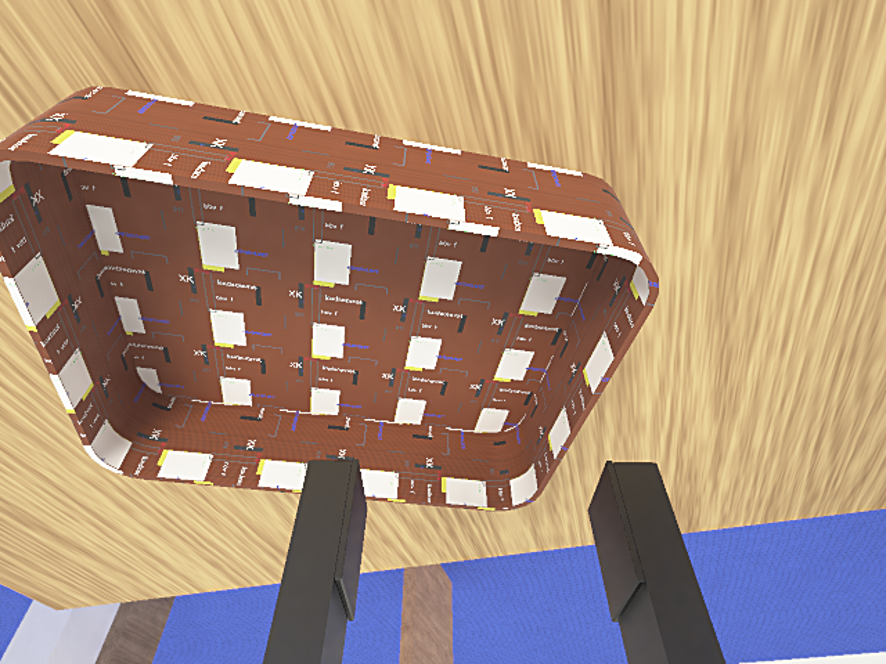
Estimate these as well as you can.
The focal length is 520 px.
To grasp the bin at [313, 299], the jaws have to slide left.
From the hand's current position, the surface at [692, 0] is to the right.
The lateral shift required before the jaws line up with the surface at [532, 483] is 3.9 cm right.
